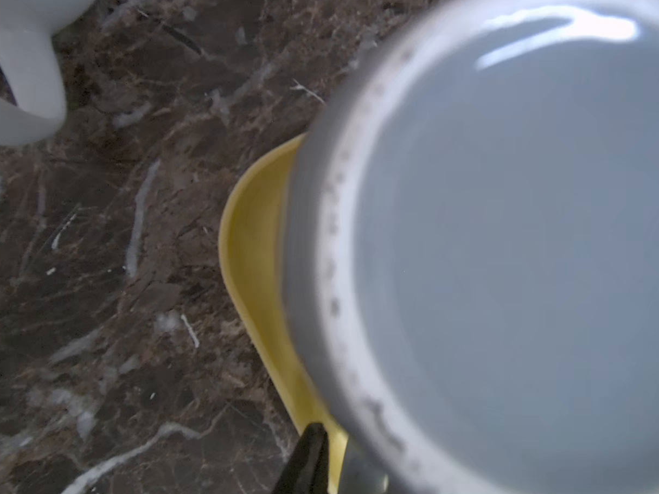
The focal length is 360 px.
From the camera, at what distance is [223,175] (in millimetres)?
141

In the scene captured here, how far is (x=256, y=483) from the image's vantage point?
140 millimetres

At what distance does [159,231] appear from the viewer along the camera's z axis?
14.3cm

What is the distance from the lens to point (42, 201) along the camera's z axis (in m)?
0.147

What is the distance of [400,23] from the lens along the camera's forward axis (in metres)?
0.136

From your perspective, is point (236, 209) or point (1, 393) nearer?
point (236, 209)

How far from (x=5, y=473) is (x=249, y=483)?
0.085m

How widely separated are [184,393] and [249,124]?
0.095m

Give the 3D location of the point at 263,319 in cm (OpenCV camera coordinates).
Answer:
(-2.1, 2.3, 12.8)

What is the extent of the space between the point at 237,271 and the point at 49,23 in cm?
10.0

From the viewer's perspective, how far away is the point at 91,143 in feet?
0.477

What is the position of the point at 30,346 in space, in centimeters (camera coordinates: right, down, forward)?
(-10.5, 3.3, 14.7)

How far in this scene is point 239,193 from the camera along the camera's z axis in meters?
0.125

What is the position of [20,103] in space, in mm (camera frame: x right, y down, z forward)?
(-98, -44, 131)

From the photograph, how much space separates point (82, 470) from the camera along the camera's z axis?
14.5 cm

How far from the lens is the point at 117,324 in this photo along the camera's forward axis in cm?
14.4

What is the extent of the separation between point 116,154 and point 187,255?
0.043m

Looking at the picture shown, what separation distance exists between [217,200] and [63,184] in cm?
5.5

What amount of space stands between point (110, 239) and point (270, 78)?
80 millimetres
